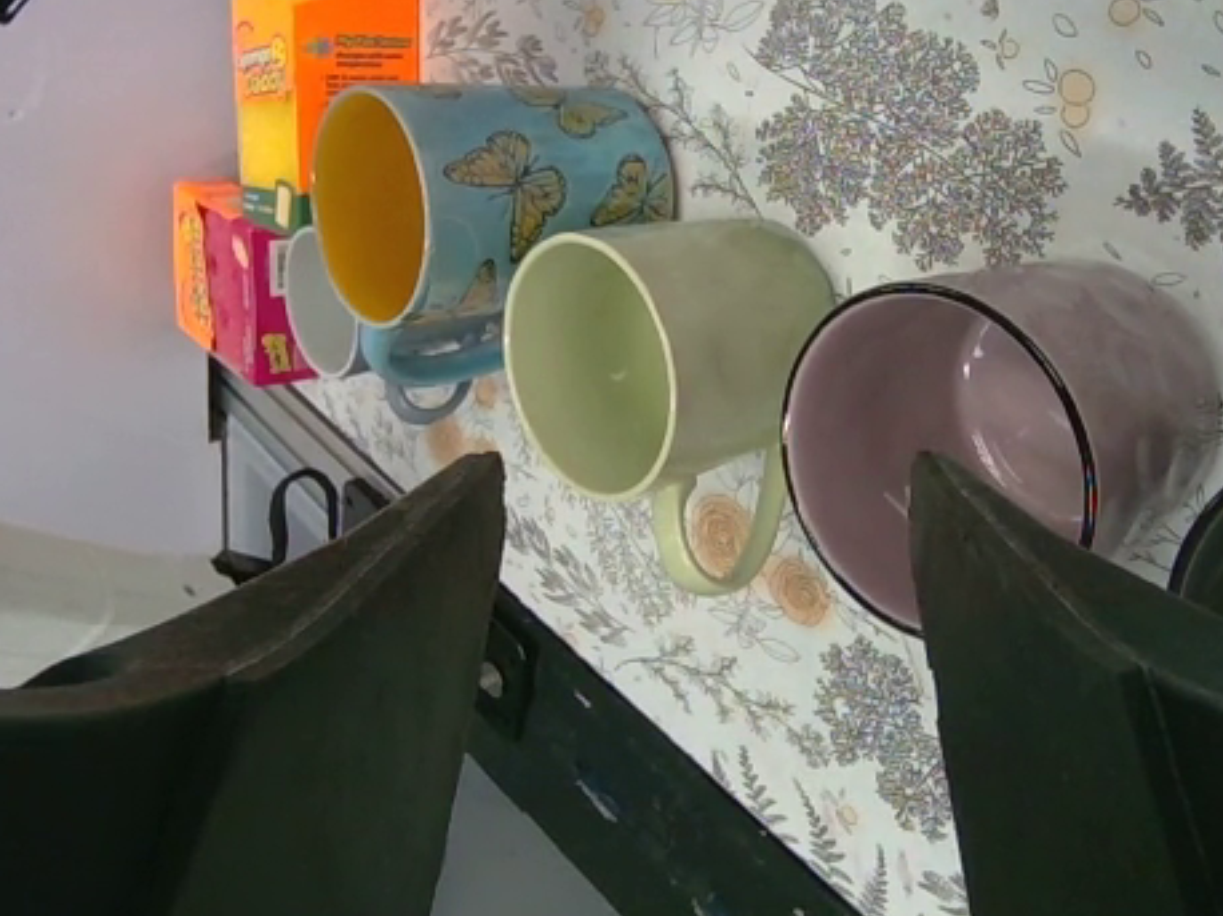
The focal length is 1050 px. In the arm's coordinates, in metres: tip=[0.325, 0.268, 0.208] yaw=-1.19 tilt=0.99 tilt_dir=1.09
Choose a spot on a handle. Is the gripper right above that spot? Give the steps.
Handle: pixel (762, 532)
Spot straight below the gripper: (1076, 358)
Gap right in the picture: about -0.127 m
Gap up in the picture: about -0.086 m
Picture right, in the arm's axes = (cos(yaw), sin(yaw)) = (cos(-1.19), sin(-1.19)) = (0.372, -0.928)
Picture up, in the arm's axes = (-sin(yaw), cos(yaw)) = (0.928, 0.372)
Move = gap right * picture right + gap up * picture up = -0.127 * (0.372, -0.928) + (-0.086) * (0.928, 0.372) = (-0.127, 0.086) m
New position = tip + move = (0.325, 0.268) + (-0.127, 0.086) = (0.198, 0.354) m
Distance to move = sqrt((-0.127)^2 + 0.086^2) = 0.153 m
Lined up (within 0.02 m)? 0.153 >= 0.02, so no
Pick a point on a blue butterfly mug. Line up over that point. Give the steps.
Blue butterfly mug: pixel (436, 180)
Spot straight below the gripper: (1076, 358)
Gap right in the picture: about -0.206 m
Gap up in the picture: about 0.033 m
Picture right, in the arm's axes = (cos(yaw), sin(yaw)) = (cos(-1.19), sin(-1.19)) = (0.372, -0.928)
Picture up, in the arm's axes = (-sin(yaw), cos(yaw)) = (0.928, 0.372)
Move = gap right * picture right + gap up * picture up = -0.206 * (0.372, -0.928) + 0.033 * (0.928, 0.372) = (-0.046, 0.203) m
New position = tip + move = (0.325, 0.268) + (-0.046, 0.203) = (0.279, 0.471) m
Distance to move = sqrt((-0.046)^2 + 0.203^2) = 0.208 m
Lined up already (within 0.02 m)? 0.208 >= 0.02, so no
